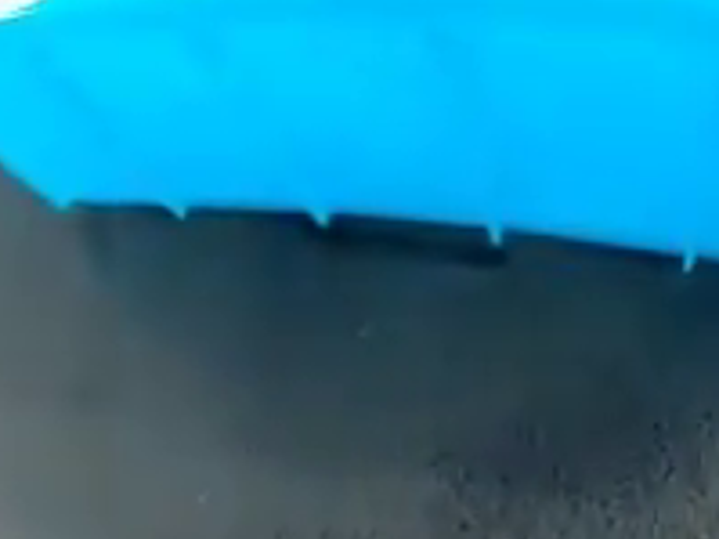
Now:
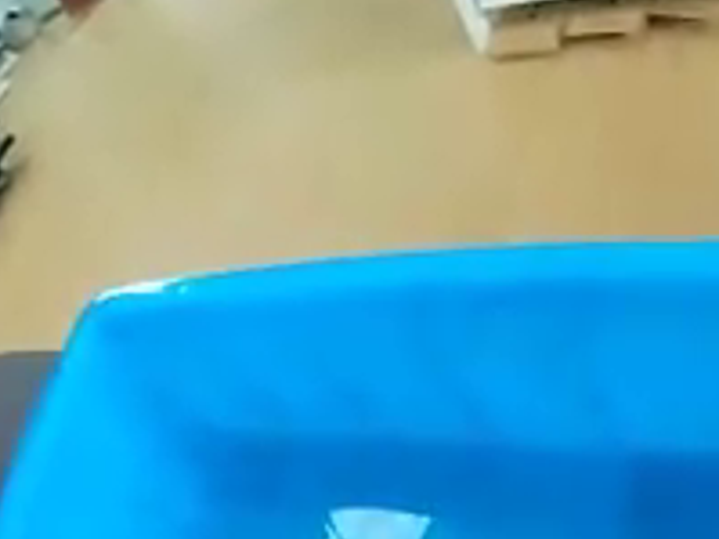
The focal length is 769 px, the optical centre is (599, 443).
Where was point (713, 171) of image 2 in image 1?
out of view
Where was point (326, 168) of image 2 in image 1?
out of view
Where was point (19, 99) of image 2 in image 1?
out of view
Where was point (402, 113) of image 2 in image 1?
out of view
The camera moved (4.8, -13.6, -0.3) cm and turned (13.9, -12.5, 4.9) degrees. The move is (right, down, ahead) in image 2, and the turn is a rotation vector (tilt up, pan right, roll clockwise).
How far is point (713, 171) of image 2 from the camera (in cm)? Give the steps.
Same point in image 1: out of view, so can't triangulate
Estimated depth: about 120.0 cm
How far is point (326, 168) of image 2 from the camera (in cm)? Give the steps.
Same point in image 1: out of view, so can't triangulate
Estimated depth: about 147.5 cm
